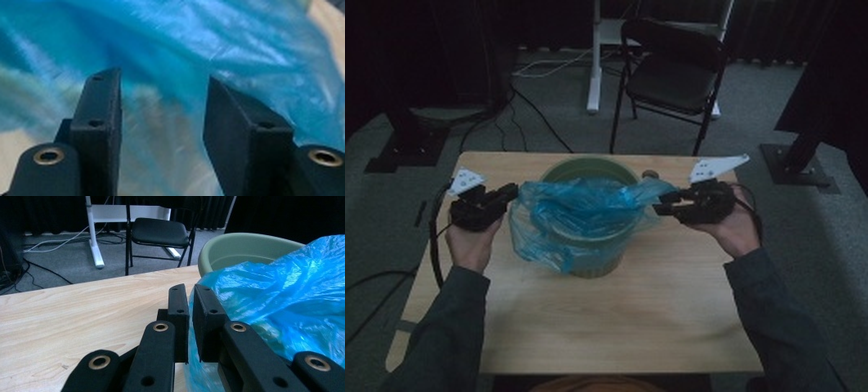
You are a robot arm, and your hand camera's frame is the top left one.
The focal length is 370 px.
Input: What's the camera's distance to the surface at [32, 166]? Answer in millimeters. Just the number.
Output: 64
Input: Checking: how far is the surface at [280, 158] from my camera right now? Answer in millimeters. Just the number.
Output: 77
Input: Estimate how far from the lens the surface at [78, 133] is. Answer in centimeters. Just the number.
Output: 7.1
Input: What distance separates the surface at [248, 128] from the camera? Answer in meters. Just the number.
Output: 0.076
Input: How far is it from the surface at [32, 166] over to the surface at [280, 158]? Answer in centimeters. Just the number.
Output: 4.9
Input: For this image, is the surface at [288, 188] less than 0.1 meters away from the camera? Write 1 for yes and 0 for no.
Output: 1
